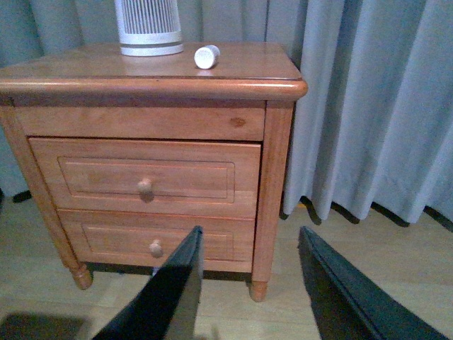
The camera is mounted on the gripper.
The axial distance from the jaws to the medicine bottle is 0.371 metres.
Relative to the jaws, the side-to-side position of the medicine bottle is 0.038 metres to the left.
